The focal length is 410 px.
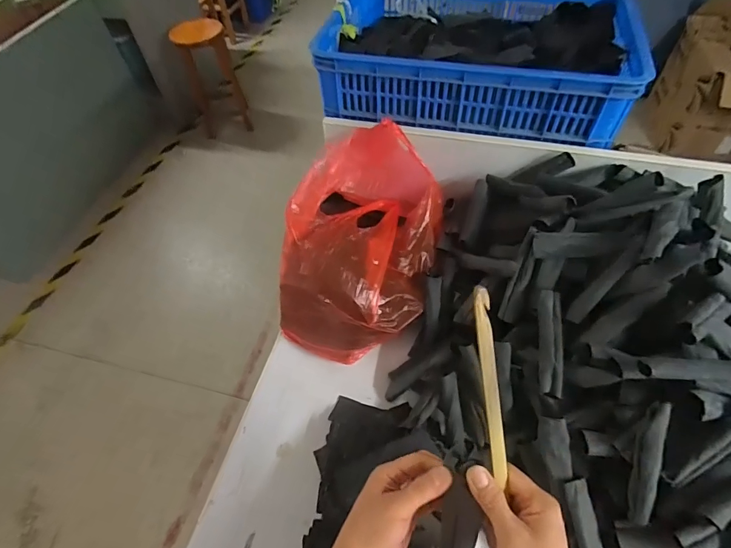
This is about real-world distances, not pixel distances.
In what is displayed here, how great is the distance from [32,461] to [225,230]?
1.233 m

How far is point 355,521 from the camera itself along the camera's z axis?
38.6 cm

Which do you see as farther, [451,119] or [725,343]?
[451,119]

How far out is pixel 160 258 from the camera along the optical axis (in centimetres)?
209.3

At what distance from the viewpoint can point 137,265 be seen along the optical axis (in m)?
2.085

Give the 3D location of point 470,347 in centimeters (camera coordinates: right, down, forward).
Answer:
(16.9, 11.8, 65.9)

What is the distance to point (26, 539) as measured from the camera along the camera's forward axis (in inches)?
51.01

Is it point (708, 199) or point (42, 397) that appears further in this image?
point (42, 397)

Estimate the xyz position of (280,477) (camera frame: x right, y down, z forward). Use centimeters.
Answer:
(-13.8, 33.2, 66.7)

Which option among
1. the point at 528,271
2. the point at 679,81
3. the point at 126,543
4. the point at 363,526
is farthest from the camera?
the point at 679,81

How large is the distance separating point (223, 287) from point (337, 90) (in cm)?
145.3

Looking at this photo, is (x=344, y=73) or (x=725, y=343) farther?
(x=344, y=73)

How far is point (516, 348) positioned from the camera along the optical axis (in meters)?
0.665

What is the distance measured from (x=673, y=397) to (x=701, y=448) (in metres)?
0.064

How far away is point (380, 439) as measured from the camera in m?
0.642

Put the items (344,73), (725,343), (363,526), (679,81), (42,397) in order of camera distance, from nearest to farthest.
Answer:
(363,526)
(725,343)
(344,73)
(42,397)
(679,81)

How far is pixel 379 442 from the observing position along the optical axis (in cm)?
63.3

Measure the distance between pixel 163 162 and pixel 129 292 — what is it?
2.919ft

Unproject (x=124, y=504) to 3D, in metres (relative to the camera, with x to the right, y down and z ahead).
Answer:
(-0.851, 0.814, 1.440)

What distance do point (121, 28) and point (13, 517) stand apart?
233.8 centimetres

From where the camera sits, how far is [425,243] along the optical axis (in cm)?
75.3

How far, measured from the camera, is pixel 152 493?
1414mm

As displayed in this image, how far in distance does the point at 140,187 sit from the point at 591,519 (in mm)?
2581
